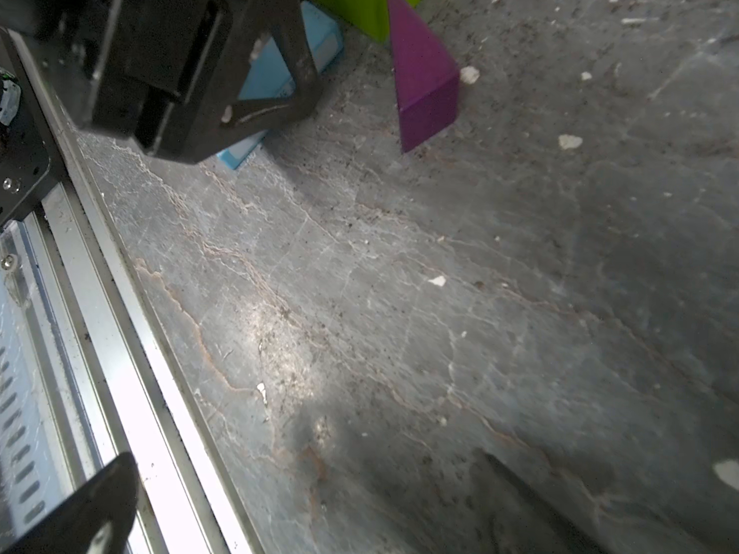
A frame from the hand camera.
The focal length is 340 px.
Tell me the distance from the camera to the surface at column 205, row 88. In m, please.
Answer:
0.093 meters
Is the surface at column 248, row 176 or the surface at column 263, row 384 the nearer one?
Answer:
the surface at column 263, row 384
Distance of the surface at column 120, row 6 from the lens? In m, please.
Answer:
0.067 meters
Along the viewing direction, how far away is the surface at column 440, row 504? In m, please.
Answer:
0.129 meters
Has the surface at column 475, row 111 got more than 0.34 meters of space between it and the camera?
Answer:
no
Measure the straight-line distance from the surface at column 620, row 220 to the surface at column 248, row 176. In m, please.
Answer:
0.161 meters
The surface at column 620, row 220 is how far from the camera? In m, please.
Answer:
0.139 meters
